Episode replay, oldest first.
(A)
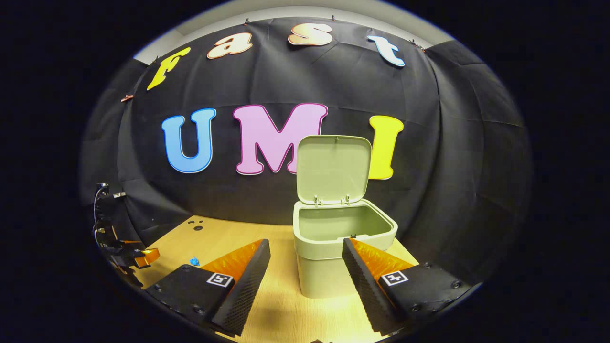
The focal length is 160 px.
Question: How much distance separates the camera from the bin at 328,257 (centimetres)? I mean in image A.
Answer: about 21.1 centimetres

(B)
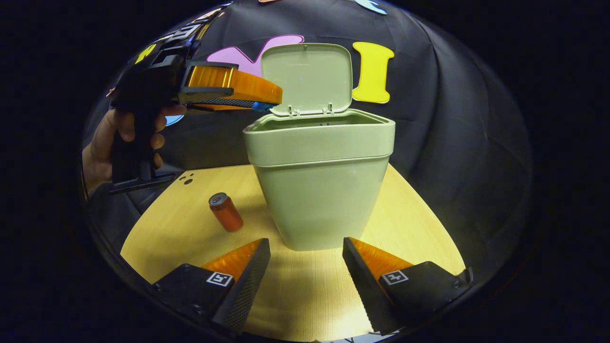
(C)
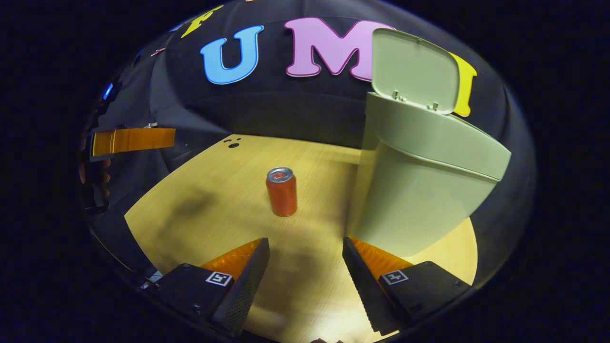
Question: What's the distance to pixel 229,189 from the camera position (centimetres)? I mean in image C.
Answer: about 41.7 centimetres

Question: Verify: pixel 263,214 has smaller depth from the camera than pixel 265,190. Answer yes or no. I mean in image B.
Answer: no

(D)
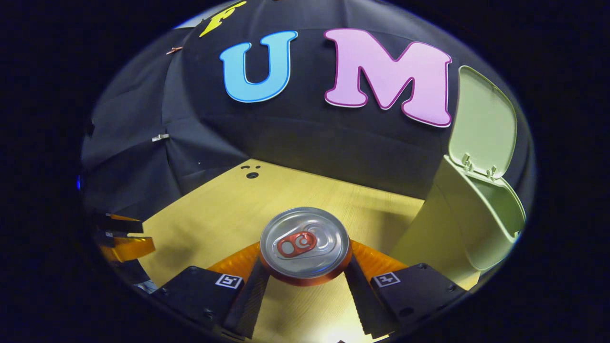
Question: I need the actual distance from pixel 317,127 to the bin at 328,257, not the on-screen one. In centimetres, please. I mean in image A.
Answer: about 46.8 centimetres

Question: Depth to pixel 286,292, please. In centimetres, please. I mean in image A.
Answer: about 31.4 centimetres

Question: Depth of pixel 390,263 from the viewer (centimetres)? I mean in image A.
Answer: about 8.0 centimetres

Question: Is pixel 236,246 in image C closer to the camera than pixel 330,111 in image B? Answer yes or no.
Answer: yes

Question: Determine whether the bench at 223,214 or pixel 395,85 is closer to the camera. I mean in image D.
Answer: pixel 395,85

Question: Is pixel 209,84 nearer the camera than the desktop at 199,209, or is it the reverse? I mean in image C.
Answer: the desktop at 199,209

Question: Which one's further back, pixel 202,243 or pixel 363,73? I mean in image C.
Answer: pixel 363,73

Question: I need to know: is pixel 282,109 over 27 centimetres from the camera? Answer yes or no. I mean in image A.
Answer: yes

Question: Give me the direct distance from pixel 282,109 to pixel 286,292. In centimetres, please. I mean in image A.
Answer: about 68.6 centimetres

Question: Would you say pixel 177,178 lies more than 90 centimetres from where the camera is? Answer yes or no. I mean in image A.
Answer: no

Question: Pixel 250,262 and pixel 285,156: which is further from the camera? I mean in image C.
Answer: pixel 285,156

